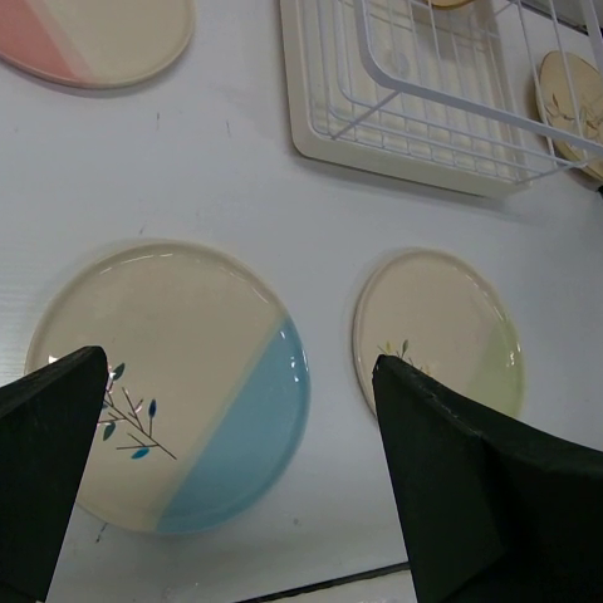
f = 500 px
Along the gripper's forward direction, how far do the fingertips have left to the dish rack @ 410,91? (Unit: centimetres) Just the number.

25.2

In the photo, does the dish rack @ 410,91 appear to the left of the hand?

no

